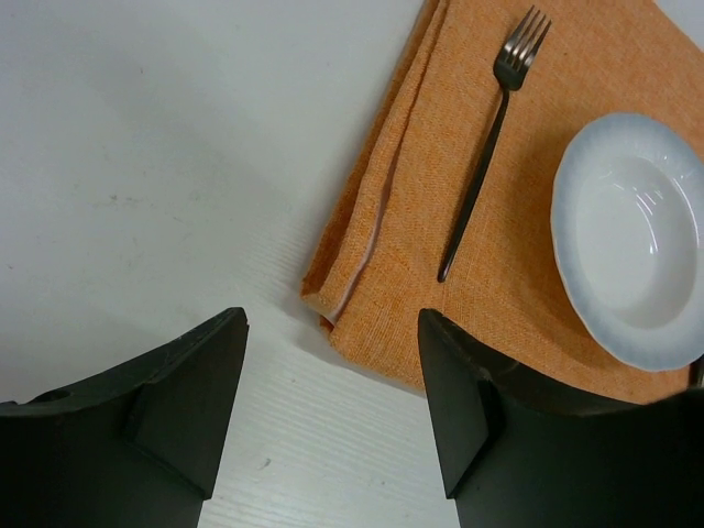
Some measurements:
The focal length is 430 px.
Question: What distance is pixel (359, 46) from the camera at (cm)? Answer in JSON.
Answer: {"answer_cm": 27.4}

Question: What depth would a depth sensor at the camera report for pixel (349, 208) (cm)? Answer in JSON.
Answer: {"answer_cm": 24.7}

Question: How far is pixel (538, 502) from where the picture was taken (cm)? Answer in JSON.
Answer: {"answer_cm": 6.4}

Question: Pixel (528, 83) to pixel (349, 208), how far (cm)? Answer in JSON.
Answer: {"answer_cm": 17.9}

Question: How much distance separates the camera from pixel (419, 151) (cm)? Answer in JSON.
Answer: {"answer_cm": 26.1}

